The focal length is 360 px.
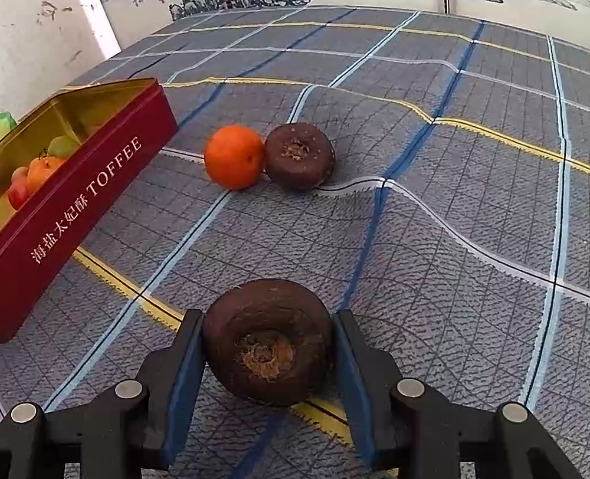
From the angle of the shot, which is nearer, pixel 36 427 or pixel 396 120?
pixel 36 427

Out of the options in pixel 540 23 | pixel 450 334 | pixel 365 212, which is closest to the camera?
pixel 450 334

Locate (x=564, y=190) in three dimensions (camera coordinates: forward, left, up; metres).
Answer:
(0.180, -0.170, 0.028)

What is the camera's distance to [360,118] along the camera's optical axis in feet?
0.786

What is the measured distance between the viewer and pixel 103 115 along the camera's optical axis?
325 millimetres

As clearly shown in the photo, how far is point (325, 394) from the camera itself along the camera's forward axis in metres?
0.131

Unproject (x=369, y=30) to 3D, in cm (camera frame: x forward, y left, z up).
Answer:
(40.9, -10.1, 27.0)

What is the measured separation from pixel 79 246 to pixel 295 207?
14.9 cm

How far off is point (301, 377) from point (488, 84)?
1.002ft

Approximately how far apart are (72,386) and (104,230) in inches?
4.43

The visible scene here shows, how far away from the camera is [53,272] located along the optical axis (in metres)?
0.199

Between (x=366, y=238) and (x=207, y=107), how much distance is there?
226 millimetres

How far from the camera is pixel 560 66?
297 mm

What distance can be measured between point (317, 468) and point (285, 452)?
0.54 inches

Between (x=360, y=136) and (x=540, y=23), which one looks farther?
(x=540, y=23)

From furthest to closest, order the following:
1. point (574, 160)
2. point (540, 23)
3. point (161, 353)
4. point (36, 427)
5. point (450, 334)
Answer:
1. point (540, 23)
2. point (574, 160)
3. point (450, 334)
4. point (161, 353)
5. point (36, 427)

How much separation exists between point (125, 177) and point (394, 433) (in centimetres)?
25.0

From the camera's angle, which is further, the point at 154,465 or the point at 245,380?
the point at 245,380

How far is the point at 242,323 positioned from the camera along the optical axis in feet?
0.338

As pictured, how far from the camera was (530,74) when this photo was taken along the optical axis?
0.938 ft

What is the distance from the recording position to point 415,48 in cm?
34.9

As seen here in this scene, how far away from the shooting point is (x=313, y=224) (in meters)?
0.195

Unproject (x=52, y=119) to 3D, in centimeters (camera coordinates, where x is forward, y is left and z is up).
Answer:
(32.6, 27.1, 13.4)
